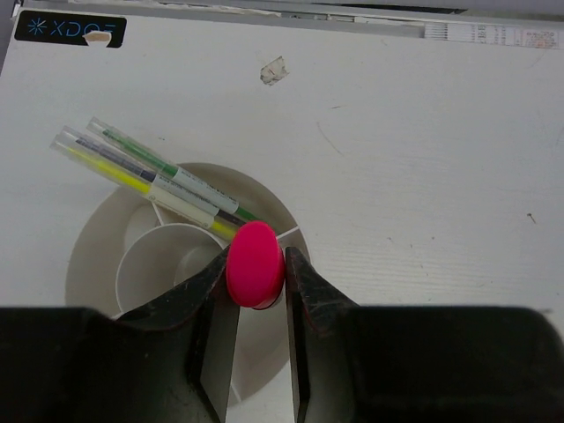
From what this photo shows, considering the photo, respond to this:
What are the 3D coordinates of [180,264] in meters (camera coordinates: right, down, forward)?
(-0.073, 0.039, 0.267)

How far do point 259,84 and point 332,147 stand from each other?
0.306 ft

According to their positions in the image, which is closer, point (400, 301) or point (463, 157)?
point (400, 301)

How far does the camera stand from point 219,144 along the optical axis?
31.7 cm

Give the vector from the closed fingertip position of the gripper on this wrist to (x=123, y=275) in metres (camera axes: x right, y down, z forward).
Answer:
(-0.075, 0.015, 0.032)

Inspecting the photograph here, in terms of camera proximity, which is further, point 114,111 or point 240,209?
point 114,111

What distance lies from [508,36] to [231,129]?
0.293 meters

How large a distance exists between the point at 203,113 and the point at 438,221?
0.234 m

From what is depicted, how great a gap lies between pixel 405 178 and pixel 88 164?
0.249m

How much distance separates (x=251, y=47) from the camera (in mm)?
336

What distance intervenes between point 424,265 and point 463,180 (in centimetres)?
8.6

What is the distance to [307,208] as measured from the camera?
0.998 ft

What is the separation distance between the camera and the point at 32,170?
317 millimetres

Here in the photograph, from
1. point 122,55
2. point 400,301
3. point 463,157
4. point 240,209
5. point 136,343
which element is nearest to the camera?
point 136,343

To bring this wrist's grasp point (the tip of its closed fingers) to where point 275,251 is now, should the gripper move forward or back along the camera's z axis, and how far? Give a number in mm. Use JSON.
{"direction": "back", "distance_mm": 36}

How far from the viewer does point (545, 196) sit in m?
0.302

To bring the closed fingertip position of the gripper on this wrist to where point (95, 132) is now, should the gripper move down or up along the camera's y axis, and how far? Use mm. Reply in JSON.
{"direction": "up", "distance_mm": 61}

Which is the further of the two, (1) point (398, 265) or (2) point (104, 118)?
(2) point (104, 118)

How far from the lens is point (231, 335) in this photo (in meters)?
0.125

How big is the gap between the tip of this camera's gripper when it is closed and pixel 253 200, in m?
0.082

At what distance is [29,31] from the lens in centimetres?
34.6

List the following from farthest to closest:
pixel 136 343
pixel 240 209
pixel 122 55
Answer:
pixel 122 55
pixel 240 209
pixel 136 343

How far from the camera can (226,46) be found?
337 millimetres

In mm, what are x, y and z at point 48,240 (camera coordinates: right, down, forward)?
(-202, 22, 304)

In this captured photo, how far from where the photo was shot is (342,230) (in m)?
0.300

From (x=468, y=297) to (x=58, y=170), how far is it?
0.379m

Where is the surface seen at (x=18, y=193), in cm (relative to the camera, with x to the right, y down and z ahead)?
(-23.5, -2.0, 31.3)
